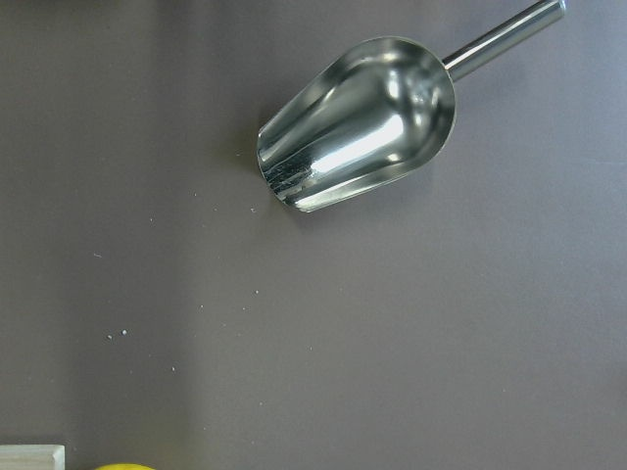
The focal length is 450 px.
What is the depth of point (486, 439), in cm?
37.4
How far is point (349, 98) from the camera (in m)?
0.329
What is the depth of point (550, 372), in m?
0.379
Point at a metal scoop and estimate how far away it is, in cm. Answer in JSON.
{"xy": [358, 121], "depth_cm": 33.2}
